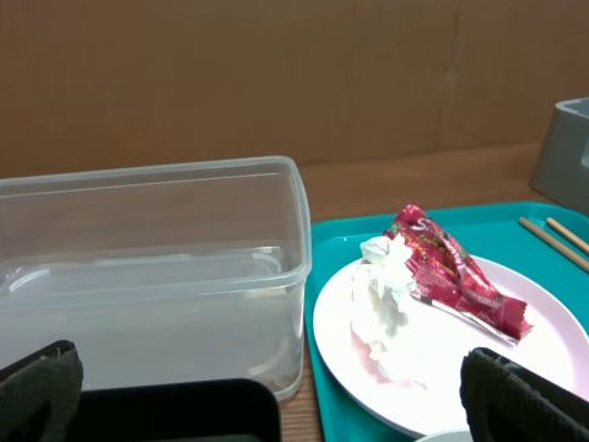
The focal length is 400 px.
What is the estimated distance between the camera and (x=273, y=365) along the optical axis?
0.861 feet

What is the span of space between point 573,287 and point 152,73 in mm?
538

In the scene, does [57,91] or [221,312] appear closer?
[221,312]

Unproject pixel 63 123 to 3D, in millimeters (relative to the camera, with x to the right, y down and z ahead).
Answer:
(-335, -141, 558)

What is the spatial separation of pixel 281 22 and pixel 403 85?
19.5cm

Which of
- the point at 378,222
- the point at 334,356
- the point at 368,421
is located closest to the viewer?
the point at 368,421

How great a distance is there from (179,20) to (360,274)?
405 millimetres

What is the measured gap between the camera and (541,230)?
41.7 cm

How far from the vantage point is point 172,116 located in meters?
0.568

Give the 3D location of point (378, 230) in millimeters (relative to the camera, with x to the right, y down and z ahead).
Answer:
(90, 10, 438)

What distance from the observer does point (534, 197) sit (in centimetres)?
50.2

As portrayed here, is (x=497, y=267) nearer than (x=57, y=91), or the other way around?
(x=497, y=267)

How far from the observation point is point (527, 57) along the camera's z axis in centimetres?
58.8

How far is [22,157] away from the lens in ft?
1.898

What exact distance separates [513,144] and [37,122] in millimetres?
725

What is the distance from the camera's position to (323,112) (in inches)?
23.15

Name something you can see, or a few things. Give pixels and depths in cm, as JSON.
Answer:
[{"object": "tissue wad", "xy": [385, 285], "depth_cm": 29.4}, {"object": "red snack wrapper", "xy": [457, 276], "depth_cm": 33.2}]

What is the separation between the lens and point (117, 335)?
237 millimetres
